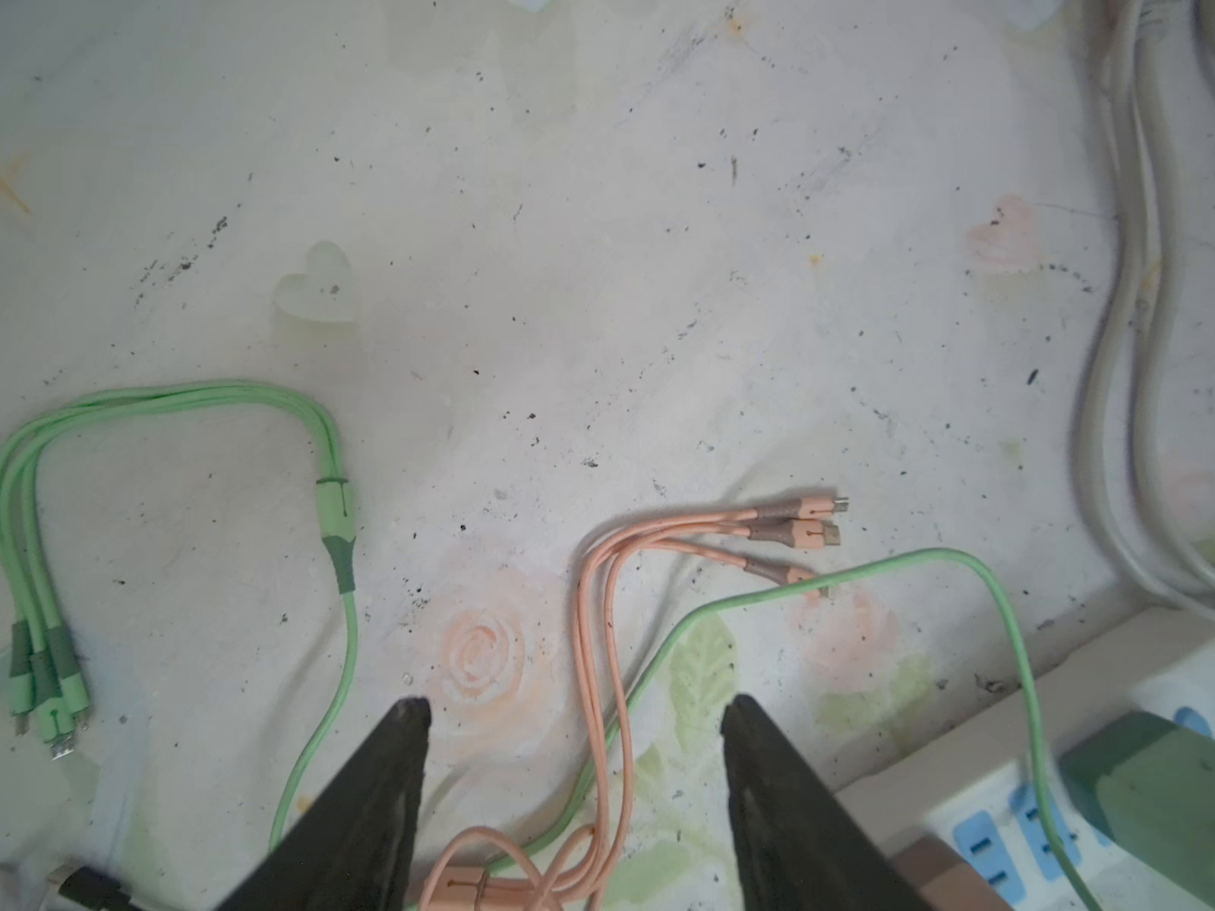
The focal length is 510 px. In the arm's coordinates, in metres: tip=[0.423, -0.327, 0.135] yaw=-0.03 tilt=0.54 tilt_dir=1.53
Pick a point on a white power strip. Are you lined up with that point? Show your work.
White power strip: at (1169, 666)
Spot straight below the gripper: (569, 592)
Offset right in the image ≈ 0.231 m
Offset up in the image ≈ -0.023 m
Image right, in the arm's axes = (cos(yaw), sin(yaw)) = (cos(-0.03), sin(-0.03)) = (1.000, -0.030)
Image up, in the arm's axes = (-sin(yaw), cos(yaw)) = (0.030, 1.000)
Move = offset right × image right + offset up × image up = 0.231 × (1.000, -0.030) + (-0.023) × (0.030, 1.000) = (0.230, -0.030) m
New position = tip + move = (0.423, -0.327) + (0.230, -0.030) = (0.653, -0.357) m
Distance to move = √(0.230² + (-0.030)²) = 0.232 m
Lined up (within 0.02 m)? 0.232 ≥ 0.02, so no
